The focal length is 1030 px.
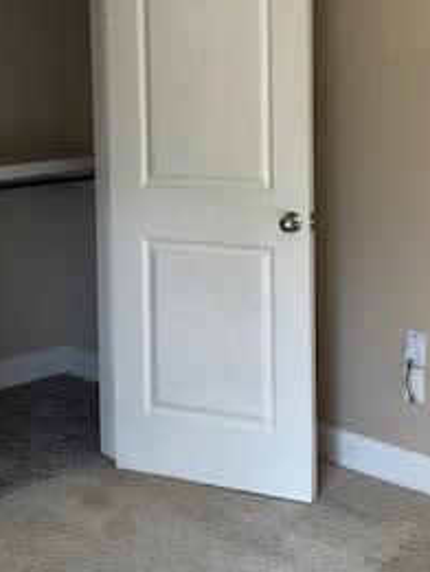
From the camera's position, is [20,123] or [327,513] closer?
[327,513]

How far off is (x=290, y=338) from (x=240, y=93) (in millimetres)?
788

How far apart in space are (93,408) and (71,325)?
1.99ft

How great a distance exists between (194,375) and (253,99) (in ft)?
3.11

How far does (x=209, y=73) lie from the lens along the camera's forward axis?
321cm

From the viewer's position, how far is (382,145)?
10.8 ft

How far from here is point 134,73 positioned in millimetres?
3334

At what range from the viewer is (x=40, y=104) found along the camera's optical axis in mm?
4688

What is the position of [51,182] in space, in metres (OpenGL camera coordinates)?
(-0.70, 0.45, -4.44)

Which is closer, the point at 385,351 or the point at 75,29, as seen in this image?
the point at 385,351

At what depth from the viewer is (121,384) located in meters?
3.62

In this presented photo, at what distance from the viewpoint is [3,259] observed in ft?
15.0

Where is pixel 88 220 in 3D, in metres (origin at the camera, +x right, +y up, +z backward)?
(-0.58, 0.30, -4.73)

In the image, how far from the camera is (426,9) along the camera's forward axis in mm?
3094

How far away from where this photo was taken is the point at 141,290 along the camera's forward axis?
3.50m

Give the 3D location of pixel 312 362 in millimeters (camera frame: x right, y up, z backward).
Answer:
(307, -235, -3287)

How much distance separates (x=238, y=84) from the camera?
318cm

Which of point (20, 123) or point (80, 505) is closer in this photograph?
point (80, 505)

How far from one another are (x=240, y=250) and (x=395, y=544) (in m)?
0.98

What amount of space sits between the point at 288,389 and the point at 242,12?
3.93 ft

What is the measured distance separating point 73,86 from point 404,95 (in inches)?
79.4
